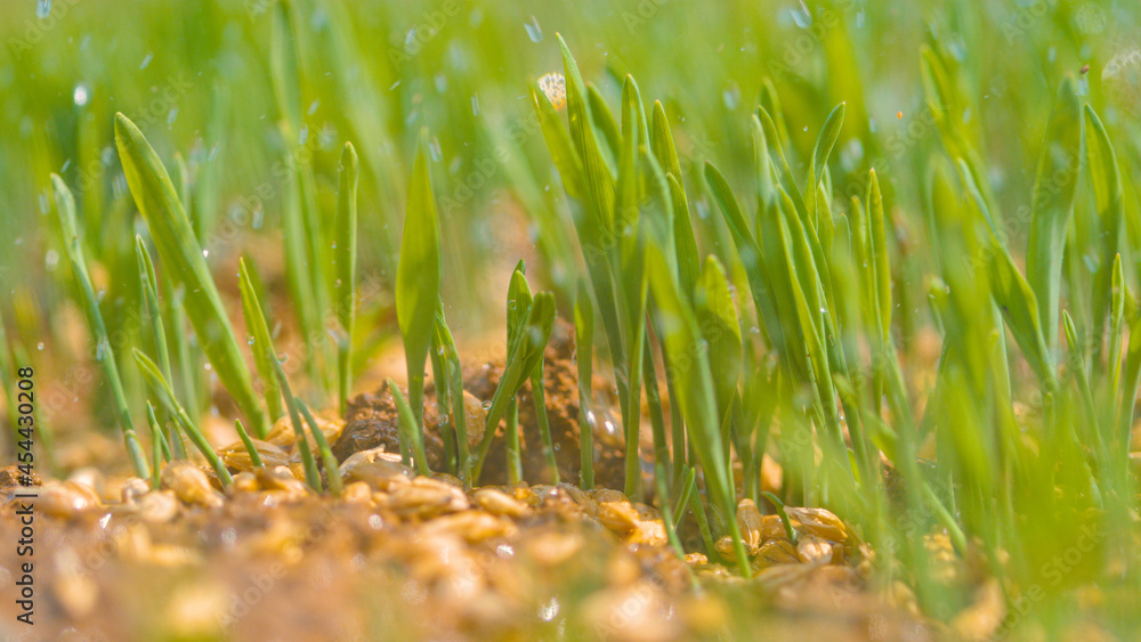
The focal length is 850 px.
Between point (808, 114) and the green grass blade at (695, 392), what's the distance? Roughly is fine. Close to 7 centimeters.
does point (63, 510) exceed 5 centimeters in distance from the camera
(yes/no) yes
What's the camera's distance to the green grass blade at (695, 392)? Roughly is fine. Looks like 10 centimeters.
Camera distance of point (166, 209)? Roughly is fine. Approximately 12 centimeters.
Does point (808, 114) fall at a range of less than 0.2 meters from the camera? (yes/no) yes
